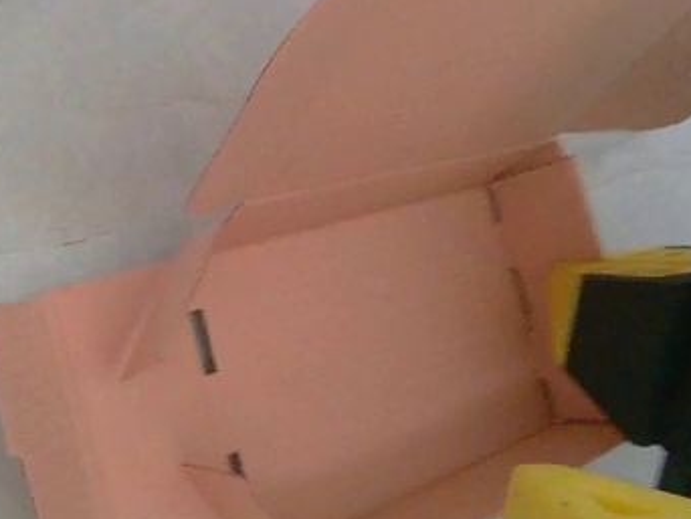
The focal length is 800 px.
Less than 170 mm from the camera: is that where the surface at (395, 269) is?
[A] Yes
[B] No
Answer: B
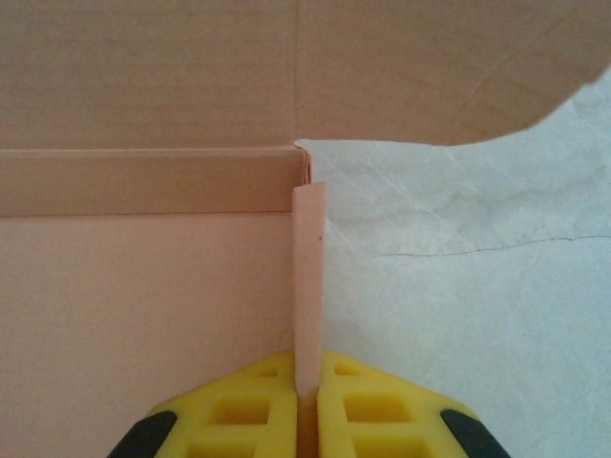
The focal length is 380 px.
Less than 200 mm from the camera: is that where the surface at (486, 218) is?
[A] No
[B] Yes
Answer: B
